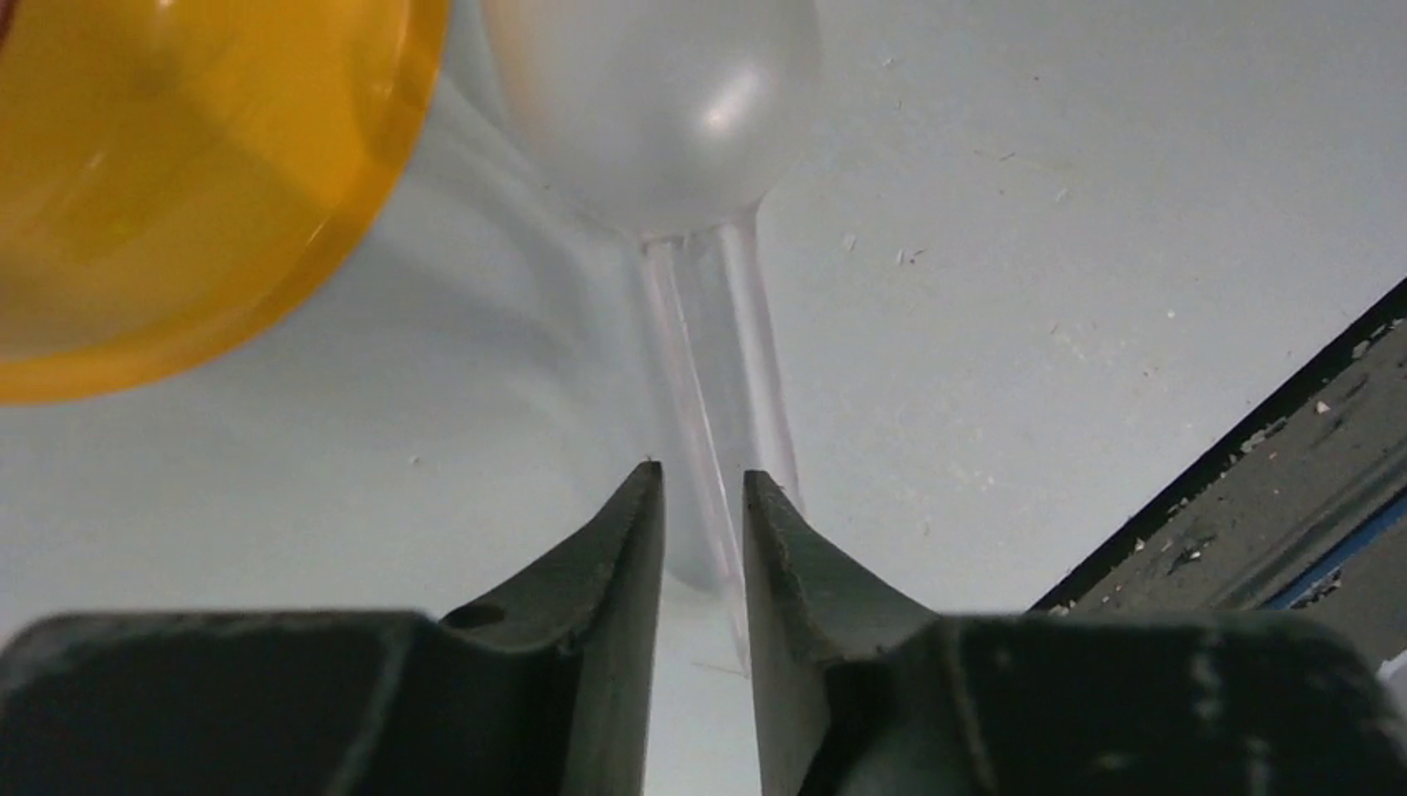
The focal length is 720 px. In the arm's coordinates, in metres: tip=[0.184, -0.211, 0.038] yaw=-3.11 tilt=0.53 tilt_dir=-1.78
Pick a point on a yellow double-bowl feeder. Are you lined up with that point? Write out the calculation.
Yellow double-bowl feeder: at (271, 131)
Where the gripper would land: (680, 423)
Gap right in the image ~ -0.074 m
Gap up in the image ~ 0.069 m
Image right, in the arm's axes = (cos(yaw), sin(yaw)) = (cos(-3.11), sin(-3.11)) = (-1.000, -0.032)
Image up, in the arm's axes = (-sin(yaw), cos(yaw)) = (0.032, -1.000)
Move = gap right * image right + gap up * image up = -0.074 * (-1.000, -0.032) + 0.069 * (0.032, -1.000) = (0.076, -0.067) m
New position = tip + move = (0.184, -0.211) + (0.076, -0.067) = (0.260, -0.278) m
Length of the move = sqrt(0.076**2 + (-0.067)**2) = 0.101 m
Lined up (within 0.02 m)? 0.101 >= 0.02, so no
